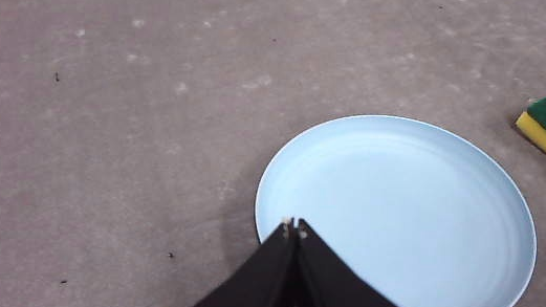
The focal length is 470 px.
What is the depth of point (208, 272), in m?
0.341
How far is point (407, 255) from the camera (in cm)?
34.9
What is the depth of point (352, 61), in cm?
53.6
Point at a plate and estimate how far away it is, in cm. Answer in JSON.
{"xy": [419, 212], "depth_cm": 37.6}
